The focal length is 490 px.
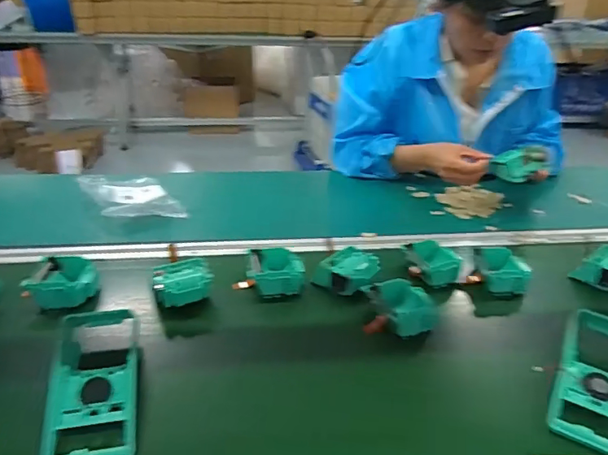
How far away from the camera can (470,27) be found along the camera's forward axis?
3.090ft

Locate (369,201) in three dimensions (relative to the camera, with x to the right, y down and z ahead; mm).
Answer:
(136, -53, 1028)

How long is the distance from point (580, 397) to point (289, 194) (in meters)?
0.676

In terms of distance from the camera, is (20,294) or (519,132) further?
(519,132)

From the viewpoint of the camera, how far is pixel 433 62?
104.5 cm

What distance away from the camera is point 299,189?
1101 mm

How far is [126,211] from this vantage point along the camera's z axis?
810mm

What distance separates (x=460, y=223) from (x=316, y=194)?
30.9cm

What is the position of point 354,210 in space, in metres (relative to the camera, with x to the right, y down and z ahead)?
(0.103, -0.036, 1.012)

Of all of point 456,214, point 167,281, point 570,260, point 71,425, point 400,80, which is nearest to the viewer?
point 71,425

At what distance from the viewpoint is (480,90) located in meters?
1.079

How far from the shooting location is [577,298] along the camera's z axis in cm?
81.1

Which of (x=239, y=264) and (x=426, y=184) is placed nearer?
(x=239, y=264)

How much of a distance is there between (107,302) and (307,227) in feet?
1.315

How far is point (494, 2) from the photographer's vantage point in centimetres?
84.7

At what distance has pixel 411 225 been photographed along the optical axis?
94.7cm

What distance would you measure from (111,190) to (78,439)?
50.0 centimetres

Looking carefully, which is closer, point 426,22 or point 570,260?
point 570,260

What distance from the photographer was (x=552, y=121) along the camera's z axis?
3.920ft

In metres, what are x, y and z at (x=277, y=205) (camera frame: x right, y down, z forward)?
(-0.055, -0.045, 1.029)

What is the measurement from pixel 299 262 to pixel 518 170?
0.451 meters

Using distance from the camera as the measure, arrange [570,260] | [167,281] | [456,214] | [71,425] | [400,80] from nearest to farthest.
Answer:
[71,425] < [167,281] < [570,260] < [456,214] < [400,80]

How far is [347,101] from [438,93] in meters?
0.209
